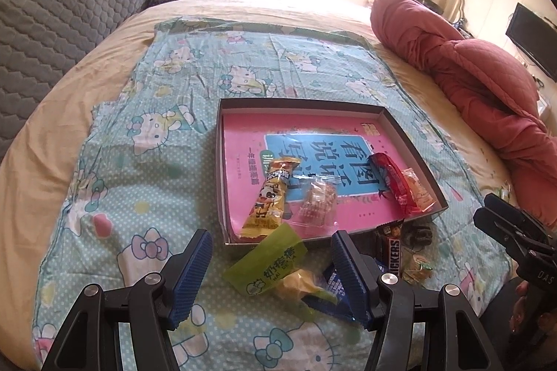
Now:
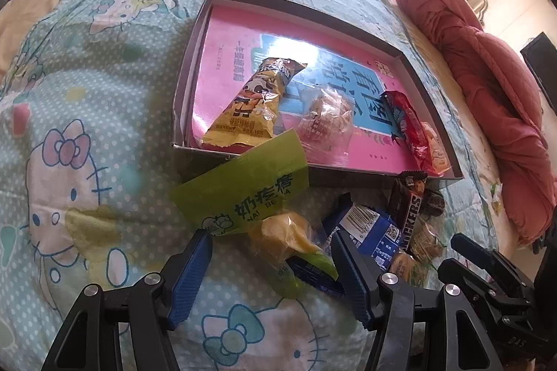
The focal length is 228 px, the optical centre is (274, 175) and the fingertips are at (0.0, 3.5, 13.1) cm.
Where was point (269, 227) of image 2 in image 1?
[287, 282]
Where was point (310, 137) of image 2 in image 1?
[306, 219]
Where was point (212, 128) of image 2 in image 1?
[244, 226]
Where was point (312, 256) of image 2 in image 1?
[319, 293]
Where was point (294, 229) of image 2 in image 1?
[302, 280]
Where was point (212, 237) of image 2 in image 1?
[255, 295]
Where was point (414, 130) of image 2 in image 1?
[395, 183]
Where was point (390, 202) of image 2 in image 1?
[375, 248]
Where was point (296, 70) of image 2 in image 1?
[294, 167]
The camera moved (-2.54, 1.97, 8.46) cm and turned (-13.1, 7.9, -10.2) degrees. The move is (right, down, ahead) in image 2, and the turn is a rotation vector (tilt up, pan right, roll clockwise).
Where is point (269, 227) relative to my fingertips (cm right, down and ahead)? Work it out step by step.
In image 1: (287, 282)
Lens distortion: small
With the camera's turn undone = (287, 282) rotated by (13.1, -7.9, 10.2) degrees = (242, 222)
Parallax in x = 242 − 269 = -27 px
Pixels from centre = 242 − 274 = -32 px
Depth = (focal length × move right − pixels from centre × move ahead) / parallax = (228 × (-2.54) − (-32) × 8.46) / (-27) = (-579.12 − (-270.72)) / (-27) = -308.4 / (-27) = 11.4 cm
Right of the camera = (x − centre x) × depth / focal length = (269 − 274) × 11.4 / 228 = -0.2 cm
Down from the camera = (y − centre y) × depth / focal length = (227 − 175) × 11.4 / 228 = 2.6 cm
From the fingertips = (right, down, depth) − fingertips = (-0.2, 2.6, 11.4) − (0.0, 3.5, 13.1) = (-0.2, -0.9, -1.7) cm
Between the fingers? maybe
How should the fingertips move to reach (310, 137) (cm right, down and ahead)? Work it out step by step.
In image 1: (306, 219)
Lens distortion: small
With the camera's turn undone = (306, 219) rotated by (13.1, -7.9, 10.2) degrees = (271, 168)
Parallax in x = 271 − 310 = -39 px
Pixels from centre = 271 − 274 = -3 px
Depth = (focal length × move right − pixels from centre × move ahead) / parallax = (228 × (-2.54) − (-3) × 8.46) / (-39) = (-579.12 − (-25.38)) / (-39) = -553.74 / (-39) = 14.2 cm
Right of the camera = (x − centre x) × depth / focal length = (310 − 274) × 14.2 / 228 = 2.2 cm
Down from the camera = (y − centre y) × depth / focal length = (137 − 175) × 14.2 / 228 = -2.4 cm
From the fingertips = (right, down, depth) − fingertips = (2.2, -2.4, 14.2) − (0.0, 3.5, 13.1) = (2.2, -5.9, 1.1) cm
Between the fingers? no
